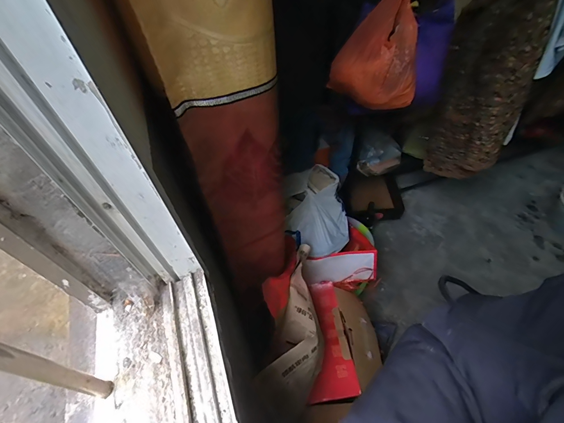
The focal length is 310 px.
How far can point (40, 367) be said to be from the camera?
28.2 centimetres

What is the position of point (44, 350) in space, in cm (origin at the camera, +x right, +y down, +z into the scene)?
(-104.3, 60.8, 136.3)

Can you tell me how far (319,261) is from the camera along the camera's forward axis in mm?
1070

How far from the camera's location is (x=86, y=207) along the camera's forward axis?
0.30 m

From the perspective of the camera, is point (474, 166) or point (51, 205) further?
point (474, 166)

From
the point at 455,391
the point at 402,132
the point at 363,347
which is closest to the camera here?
the point at 455,391

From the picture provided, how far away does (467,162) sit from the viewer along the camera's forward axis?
1.08m

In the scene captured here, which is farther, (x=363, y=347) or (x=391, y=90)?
(x=363, y=347)

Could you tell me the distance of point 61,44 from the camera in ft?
0.67

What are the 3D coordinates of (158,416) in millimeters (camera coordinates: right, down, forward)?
(-141, 233, 354)

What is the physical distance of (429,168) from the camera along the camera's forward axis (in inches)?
50.50

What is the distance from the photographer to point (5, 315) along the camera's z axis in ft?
4.63

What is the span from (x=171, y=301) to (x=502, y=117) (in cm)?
106.9

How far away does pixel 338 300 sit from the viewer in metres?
1.02

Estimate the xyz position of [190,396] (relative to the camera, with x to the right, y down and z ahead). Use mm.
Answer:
(-108, 218, 367)

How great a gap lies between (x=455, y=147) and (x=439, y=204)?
706mm

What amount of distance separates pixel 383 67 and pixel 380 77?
0.03 metres

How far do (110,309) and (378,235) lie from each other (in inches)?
55.49

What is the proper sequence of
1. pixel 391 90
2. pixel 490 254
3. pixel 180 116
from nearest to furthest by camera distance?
pixel 180 116
pixel 391 90
pixel 490 254

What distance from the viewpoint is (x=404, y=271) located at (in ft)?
4.99

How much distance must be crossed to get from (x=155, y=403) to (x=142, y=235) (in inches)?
7.74

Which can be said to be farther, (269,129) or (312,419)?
(312,419)

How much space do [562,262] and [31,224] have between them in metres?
2.06
